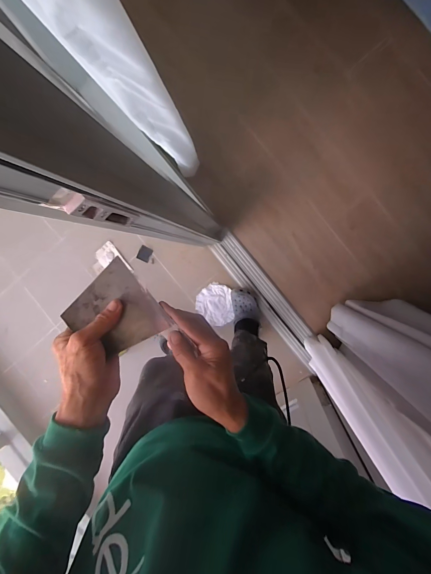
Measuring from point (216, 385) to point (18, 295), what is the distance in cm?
142.4

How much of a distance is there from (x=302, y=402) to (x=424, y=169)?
3.319 feet

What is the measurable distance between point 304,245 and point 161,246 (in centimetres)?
60.7

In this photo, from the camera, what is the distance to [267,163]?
122.3 centimetres

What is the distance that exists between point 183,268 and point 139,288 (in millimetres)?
991

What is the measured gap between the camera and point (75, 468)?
1.095 feet

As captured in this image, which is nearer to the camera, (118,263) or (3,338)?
(118,263)

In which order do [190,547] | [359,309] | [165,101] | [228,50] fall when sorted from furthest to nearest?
[228,50] → [359,309] → [165,101] → [190,547]

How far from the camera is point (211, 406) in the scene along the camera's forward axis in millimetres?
342

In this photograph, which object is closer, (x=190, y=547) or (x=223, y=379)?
(x=190, y=547)

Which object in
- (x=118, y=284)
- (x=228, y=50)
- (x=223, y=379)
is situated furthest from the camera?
(x=228, y=50)

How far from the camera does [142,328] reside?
379mm

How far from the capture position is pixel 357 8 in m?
1.133

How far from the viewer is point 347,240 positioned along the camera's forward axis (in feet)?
4.048

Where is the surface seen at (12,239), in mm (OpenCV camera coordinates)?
(-908, -213, 1383)

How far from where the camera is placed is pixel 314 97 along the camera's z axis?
4.113 feet

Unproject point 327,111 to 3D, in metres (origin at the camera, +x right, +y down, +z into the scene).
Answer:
(0.455, -0.715, 1.257)

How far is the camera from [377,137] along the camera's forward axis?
1240mm

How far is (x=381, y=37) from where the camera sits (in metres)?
1.157

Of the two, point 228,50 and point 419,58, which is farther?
point 228,50

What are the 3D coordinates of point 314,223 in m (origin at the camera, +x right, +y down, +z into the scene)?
(0.397, -0.256, 1.241)

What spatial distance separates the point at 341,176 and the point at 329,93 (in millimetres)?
338

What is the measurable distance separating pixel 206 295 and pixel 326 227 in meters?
0.570
